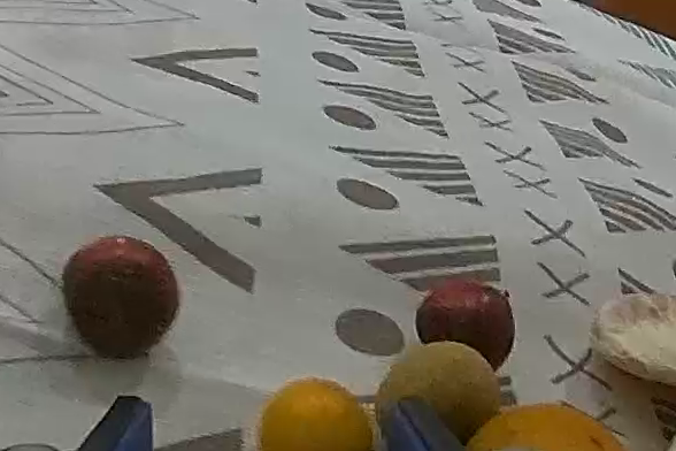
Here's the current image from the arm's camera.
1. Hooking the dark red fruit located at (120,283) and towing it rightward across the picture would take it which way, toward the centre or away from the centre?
toward the centre
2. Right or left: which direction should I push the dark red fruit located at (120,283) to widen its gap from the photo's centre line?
left
